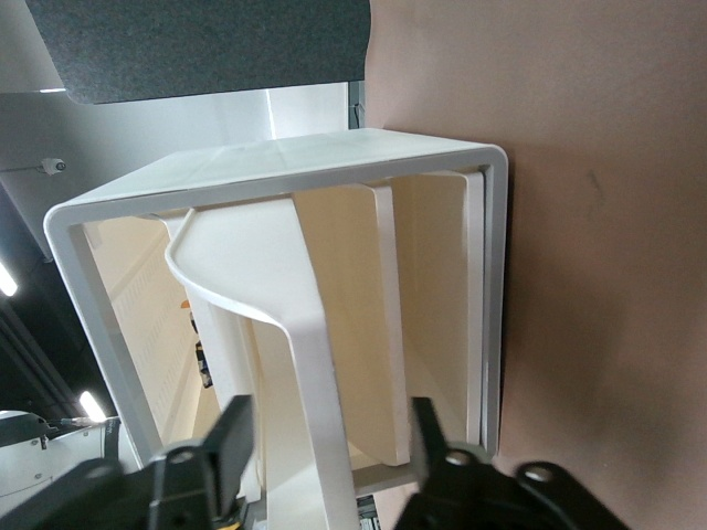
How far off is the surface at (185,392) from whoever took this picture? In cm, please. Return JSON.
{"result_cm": 43.1}
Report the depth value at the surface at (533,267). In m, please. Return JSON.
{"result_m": 0.287}
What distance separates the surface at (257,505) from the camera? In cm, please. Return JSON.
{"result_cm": 37.3}
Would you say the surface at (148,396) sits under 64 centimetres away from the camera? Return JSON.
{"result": true}
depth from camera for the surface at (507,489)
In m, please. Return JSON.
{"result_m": 0.108}
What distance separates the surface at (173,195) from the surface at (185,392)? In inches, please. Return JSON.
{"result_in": 9.9}
